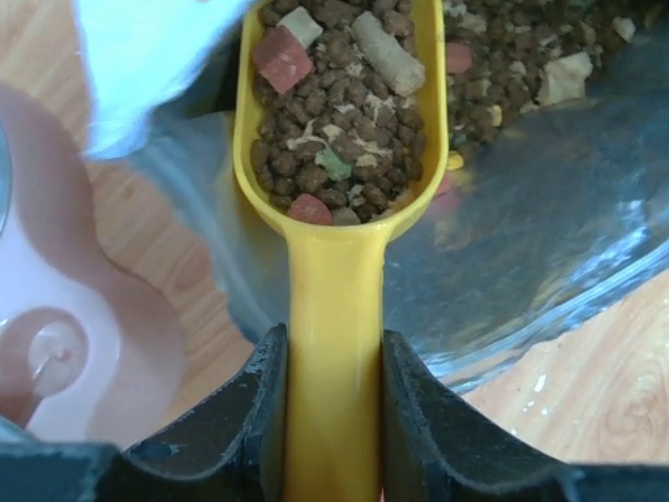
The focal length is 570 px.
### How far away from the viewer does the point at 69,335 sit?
22.1 cm.

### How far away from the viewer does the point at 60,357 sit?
22.5 cm.

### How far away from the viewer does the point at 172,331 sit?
25.7 cm.

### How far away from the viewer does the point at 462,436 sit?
8.0 cm.

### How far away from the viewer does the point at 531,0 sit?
23.1 cm.

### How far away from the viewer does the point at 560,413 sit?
26.3 cm.

